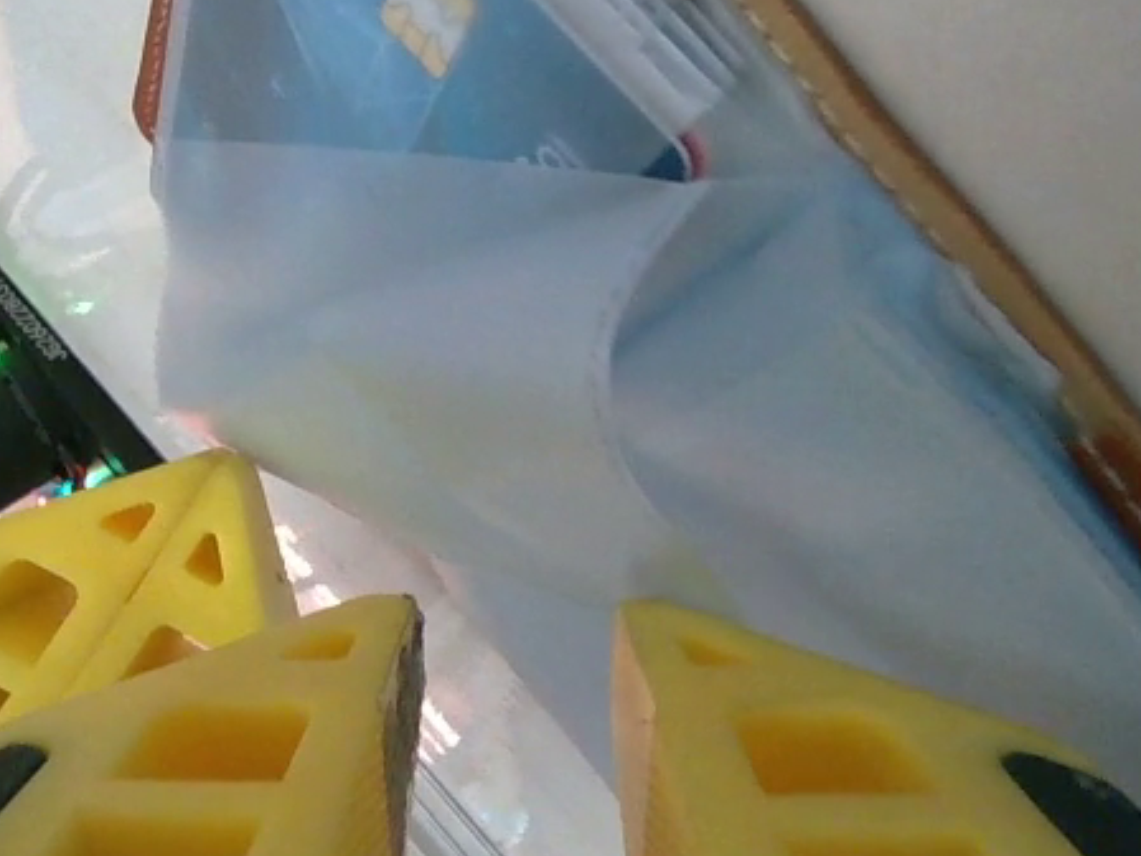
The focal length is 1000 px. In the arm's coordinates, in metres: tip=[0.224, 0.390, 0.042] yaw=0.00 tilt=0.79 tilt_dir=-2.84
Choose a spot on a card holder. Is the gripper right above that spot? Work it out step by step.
Card holder: pixel (646, 3)
Going straight down, the gripper lands at: (702, 469)
Gap right in the image ≈ -0.008 m
Gap up in the image ≈ 0.054 m
Image right, in the arm's axes = (cos(yaw), sin(yaw)) = (cos(0.00), sin(0.00)) = (1.000, 0.000)
Image up, in the arm's axes = (-sin(yaw), cos(yaw)) = (0.000, 1.000)
Move = gap right · image right + gap up · image up = -0.008 · (1.000, 0.000) + 0.054 · (0.000, 1.000) = (-0.008, 0.054) m
Goal = tip + move = (0.224, 0.390) + (-0.008, 0.054) = (0.216, 0.444) m
Length of the move = √((-0.008)² + 0.054²) = 0.055 m
Lined up (within 0.02 m)? 0.055 ≥ 0.02, so no
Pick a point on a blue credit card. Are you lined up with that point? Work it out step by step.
Blue credit card: pixel (359, 24)
Going straight down, the gripper lands at: (702, 469)
Gap right in the image ≈ -0.039 m
Gap up in the image ≈ 0.044 m
Image right, in the arm's axes = (cos(yaw), sin(yaw)) = (cos(0.00), sin(0.00)) = (1.000, 0.000)
Image up, in the arm's axes = (-sin(yaw), cos(yaw)) = (0.000, 1.000)
Move = gap right · image right + gap up · image up = -0.039 · (1.000, 0.000) + 0.044 · (0.000, 1.000) = (-0.039, 0.044) m
Goal = tip + move = (0.224, 0.390) + (-0.039, 0.044) = (0.185, 0.434) m
Length of the move = √((-0.039)² + 0.044²) = 0.059 m
Lined up (within 0.02 m)? 0.059 ≥ 0.02, so no
